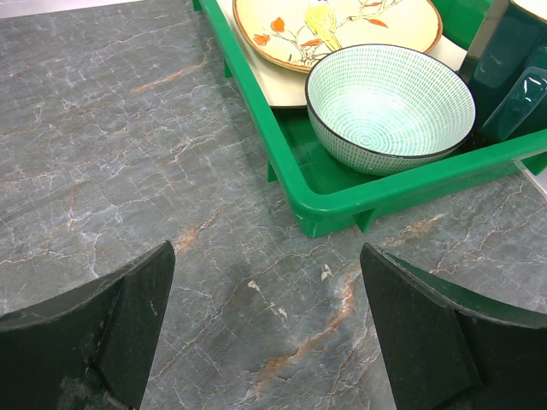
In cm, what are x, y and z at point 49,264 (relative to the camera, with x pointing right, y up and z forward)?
(-14.7, -3.9, 21.8)

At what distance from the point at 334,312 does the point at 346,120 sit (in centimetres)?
14.5

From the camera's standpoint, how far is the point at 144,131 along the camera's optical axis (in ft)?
0.926

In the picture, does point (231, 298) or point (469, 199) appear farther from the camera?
point (469, 199)

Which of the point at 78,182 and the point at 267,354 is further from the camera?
the point at 78,182

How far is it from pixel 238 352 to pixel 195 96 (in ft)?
0.734

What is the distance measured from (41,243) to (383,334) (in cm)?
22.5

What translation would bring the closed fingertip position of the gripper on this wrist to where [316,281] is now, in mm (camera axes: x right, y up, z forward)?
(31, -28, 66)

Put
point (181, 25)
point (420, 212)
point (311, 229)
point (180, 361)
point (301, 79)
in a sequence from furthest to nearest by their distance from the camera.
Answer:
point (181, 25) > point (301, 79) > point (420, 212) > point (311, 229) > point (180, 361)

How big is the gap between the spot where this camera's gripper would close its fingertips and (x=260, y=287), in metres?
0.071

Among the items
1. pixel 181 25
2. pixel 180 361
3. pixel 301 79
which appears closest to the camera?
pixel 180 361

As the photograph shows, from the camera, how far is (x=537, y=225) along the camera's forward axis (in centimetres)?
24.1

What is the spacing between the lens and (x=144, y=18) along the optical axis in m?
0.375

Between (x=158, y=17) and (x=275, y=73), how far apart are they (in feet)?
0.600

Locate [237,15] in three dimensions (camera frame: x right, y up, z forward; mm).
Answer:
(-33, 178, 311)

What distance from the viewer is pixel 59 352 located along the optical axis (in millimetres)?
68

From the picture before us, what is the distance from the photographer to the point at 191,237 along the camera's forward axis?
0.230 metres

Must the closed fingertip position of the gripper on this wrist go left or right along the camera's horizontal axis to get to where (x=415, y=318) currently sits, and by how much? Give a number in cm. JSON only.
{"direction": "right", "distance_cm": 4.4}

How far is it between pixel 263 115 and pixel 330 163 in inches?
3.19

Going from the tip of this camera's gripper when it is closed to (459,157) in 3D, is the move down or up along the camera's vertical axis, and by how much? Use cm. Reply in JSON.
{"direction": "up", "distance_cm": 4.8}

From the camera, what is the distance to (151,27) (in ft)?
1.201

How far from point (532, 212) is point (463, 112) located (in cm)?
9.9

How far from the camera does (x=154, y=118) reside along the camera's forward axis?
11.46 inches

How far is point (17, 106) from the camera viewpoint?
11.67 inches

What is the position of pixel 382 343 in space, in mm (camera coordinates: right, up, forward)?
(42, -52, 125)

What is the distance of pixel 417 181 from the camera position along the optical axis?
0.595ft
